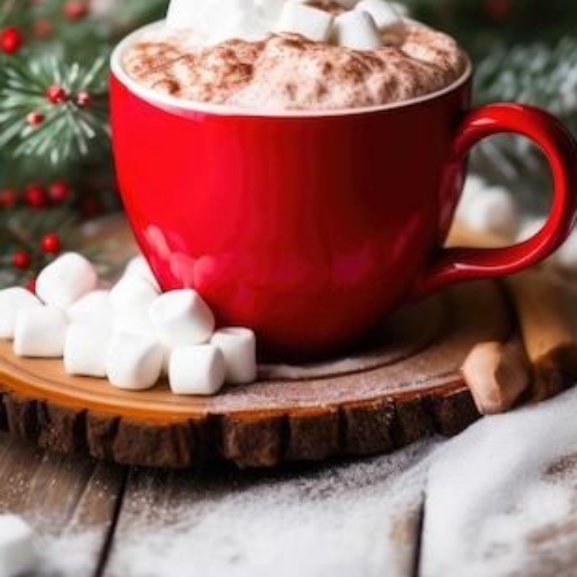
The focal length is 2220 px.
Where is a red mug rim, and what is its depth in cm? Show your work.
Pixel: (249, 111)
Endpoints: (114, 77), (462, 84)
Span in pixels = √((462 − 114)² + (84 − 77)²) = 348 px
Real span ≈ 9.3 cm
Distance = focal length × real span ÷ span in pixels = 2220 × 9.3 ÷ 348 = 59.3 cm
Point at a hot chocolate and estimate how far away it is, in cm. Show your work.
Pixel: (290, 53)
Endpoints: (129, 45), (465, 60)
Span in pixels = √((465 − 129)² + (60 − 45)²) = 336 px
Real span ≈ 9.2 cm
Distance = focal length × real span ÷ span in pixels = 2220 × 9.2 ÷ 336 = 60.8 cm
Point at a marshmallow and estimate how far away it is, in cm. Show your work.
Pixel: (232, 19)
Endpoints: (200, 14), (273, 25)
Span in pixels = √((273 − 200)² + (25 − 14)²) = 74 px
Real span ≈ 2.0 cm
Distance = focal length × real span ÷ span in pixels = 2220 × 2.0 ÷ 74 = 60.0 cm
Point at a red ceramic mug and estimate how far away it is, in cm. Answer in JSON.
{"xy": [316, 204], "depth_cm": 59.4}
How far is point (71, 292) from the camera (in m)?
0.634
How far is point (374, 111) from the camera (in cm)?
59.0
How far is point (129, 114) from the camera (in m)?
0.607
